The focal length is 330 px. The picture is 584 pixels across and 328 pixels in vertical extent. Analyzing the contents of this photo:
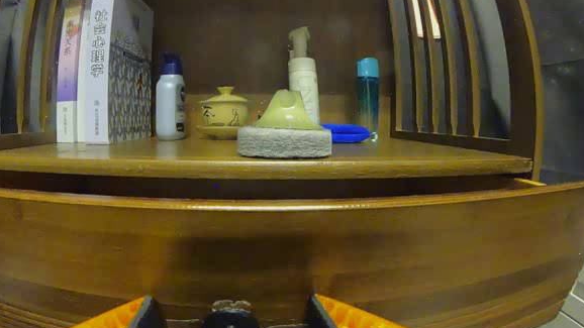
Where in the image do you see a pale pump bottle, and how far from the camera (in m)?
(303, 73), 0.476 m

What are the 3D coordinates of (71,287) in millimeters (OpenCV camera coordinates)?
(-110, 75, 132)

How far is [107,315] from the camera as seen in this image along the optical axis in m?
0.112

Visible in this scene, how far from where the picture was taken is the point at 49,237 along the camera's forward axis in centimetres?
12.6

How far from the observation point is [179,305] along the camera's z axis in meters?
0.141

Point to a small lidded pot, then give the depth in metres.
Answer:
(223, 110), 0.432 metres

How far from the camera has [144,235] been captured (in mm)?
134

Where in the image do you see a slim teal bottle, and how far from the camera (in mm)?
(368, 93), 485 mm

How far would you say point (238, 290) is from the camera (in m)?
0.145

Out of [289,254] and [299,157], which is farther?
[299,157]

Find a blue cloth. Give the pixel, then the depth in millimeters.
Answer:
[347, 132], 421 millimeters

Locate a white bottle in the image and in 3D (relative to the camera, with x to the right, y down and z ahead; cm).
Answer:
(171,100), at (-16.0, -9.9, 41.6)

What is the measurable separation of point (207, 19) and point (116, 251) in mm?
521

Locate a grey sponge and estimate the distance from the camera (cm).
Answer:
(284,141), 23.6 cm

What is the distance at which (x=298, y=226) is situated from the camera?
0.143 m

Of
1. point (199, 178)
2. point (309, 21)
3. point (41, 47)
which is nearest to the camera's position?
point (199, 178)

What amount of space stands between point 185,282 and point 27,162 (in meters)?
0.184

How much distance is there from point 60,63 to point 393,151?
1.414 feet

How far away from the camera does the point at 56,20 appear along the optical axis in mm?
320

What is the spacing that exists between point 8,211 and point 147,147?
20.1 cm

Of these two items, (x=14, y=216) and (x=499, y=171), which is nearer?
(x=14, y=216)

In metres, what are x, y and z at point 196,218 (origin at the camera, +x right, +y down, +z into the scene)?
(-0.040, 0.027, 0.136)

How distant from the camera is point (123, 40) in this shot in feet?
1.194
